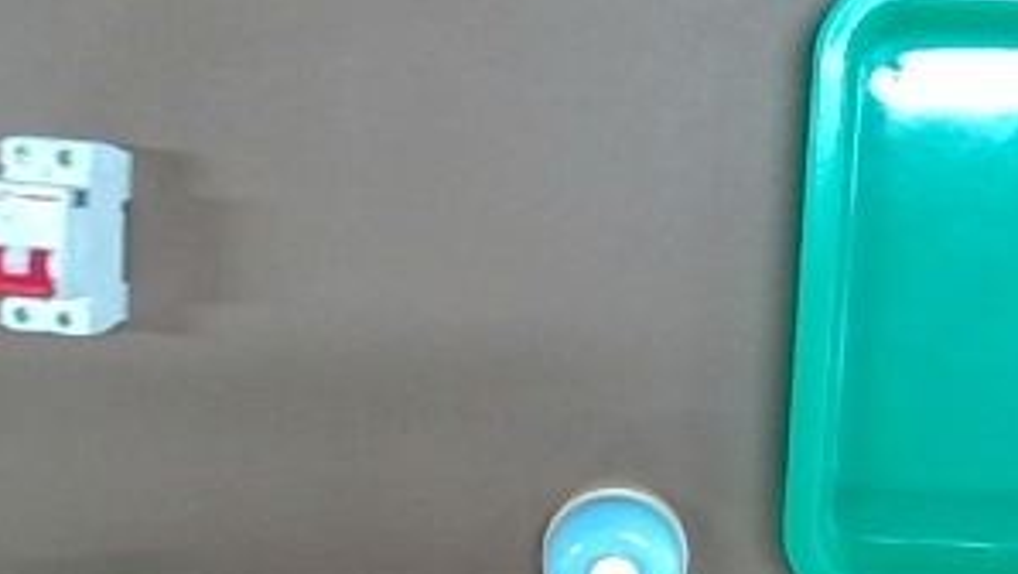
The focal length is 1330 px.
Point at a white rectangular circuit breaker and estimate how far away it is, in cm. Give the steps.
Position in the image: (46, 220)
Endpoints: (47, 329), (52, 138)
Span in the image = √((52 − 47)² + (329 − 138)²) = 191 px
Real span ≈ 7.6 cm
Distance from the camera = focal length × real span ÷ span in the image = 1330 × 7.6 ÷ 191 = 52.9 cm
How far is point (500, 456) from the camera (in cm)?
58.7
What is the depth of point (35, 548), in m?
0.603
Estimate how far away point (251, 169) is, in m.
0.566
